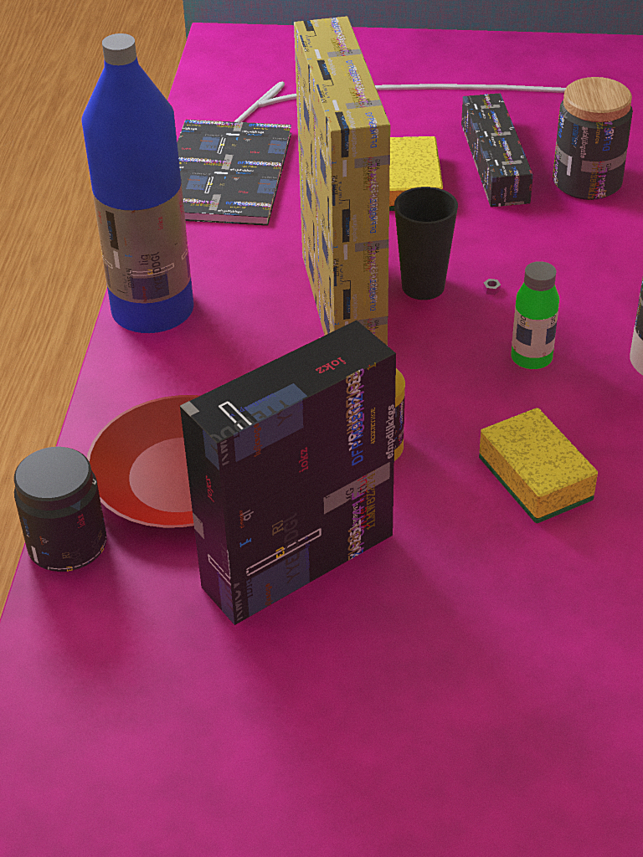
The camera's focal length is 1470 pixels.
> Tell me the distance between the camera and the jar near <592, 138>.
Estimated at 162 cm.
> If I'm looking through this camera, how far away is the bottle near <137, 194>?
Maybe 141 cm.
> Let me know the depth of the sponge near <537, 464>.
About 132 cm.
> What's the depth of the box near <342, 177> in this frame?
131 cm, roughly.
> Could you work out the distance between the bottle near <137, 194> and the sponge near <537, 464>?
Looks like 46 cm.
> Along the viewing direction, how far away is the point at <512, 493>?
The camera is 134 cm from the point at <512, 493>.
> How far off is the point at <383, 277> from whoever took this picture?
It's 140 cm away.
